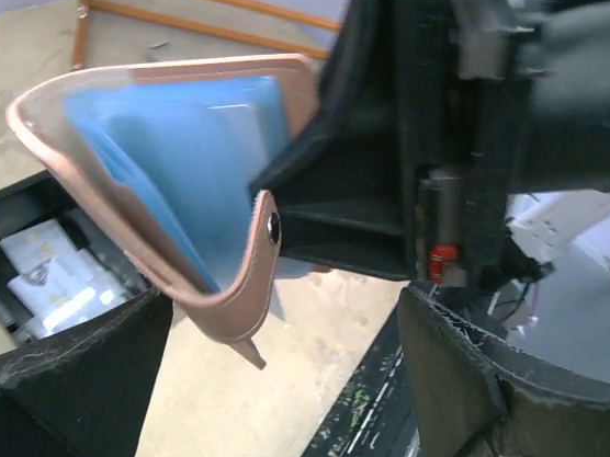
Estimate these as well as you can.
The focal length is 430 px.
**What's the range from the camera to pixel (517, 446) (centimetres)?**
~6.7cm.

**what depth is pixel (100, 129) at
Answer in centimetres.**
~13.7cm.

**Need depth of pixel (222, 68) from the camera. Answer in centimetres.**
~13.0cm.

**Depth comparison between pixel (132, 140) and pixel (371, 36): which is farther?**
Pixel (132, 140).

